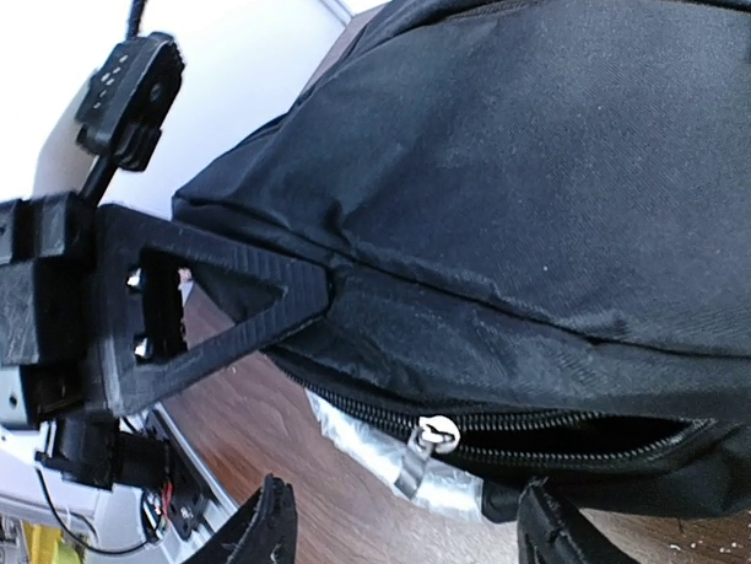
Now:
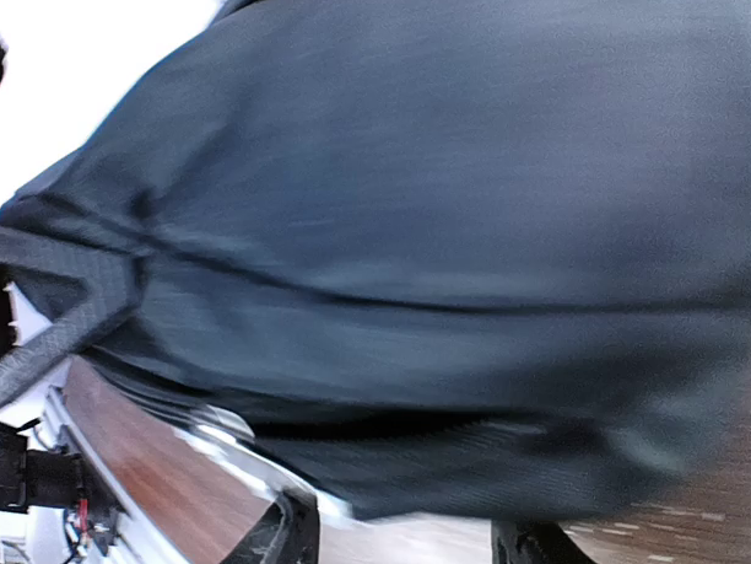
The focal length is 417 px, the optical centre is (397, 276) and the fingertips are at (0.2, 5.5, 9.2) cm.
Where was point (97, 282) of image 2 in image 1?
[290, 287]
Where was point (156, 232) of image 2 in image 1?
[350, 249]
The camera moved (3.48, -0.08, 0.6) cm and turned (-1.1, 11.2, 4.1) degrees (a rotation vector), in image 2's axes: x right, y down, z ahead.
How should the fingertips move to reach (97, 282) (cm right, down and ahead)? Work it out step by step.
In image 1: (290, 287)
Lens distortion: too large to triangulate
Depth by eye ≈ 10.2 cm
Right of the camera ≈ -9.0 cm
Down from the camera ≈ 0.2 cm
From the fingertips = (right, down, depth) - fingertips = (-9.0, 0.2, 10.2) - (0.2, 5.5, 9.2) = (-9.2, -5.3, 1.0) cm
Would the fingertips close on that exact spot? no
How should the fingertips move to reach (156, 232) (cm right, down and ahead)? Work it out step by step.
In image 1: (350, 249)
Lens distortion: too large to triangulate
Depth by eye ≈ 11.2 cm
Right of the camera ≈ -7.4 cm
Down from the camera ≈ -1.3 cm
From the fingertips = (right, down, depth) - fingertips = (-7.4, -1.3, 11.2) - (0.2, 5.5, 9.2) = (-7.6, -6.8, 2.0) cm
Would the fingertips close on that exact spot? no
